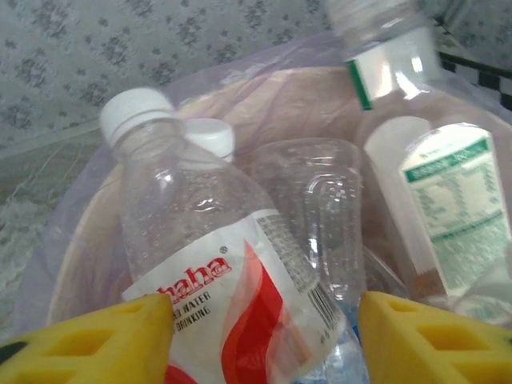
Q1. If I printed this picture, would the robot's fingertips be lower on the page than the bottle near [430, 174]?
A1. yes

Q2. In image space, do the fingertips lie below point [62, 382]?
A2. no

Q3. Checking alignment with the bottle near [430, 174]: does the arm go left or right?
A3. right

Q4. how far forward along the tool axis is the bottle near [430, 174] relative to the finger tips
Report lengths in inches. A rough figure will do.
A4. 3

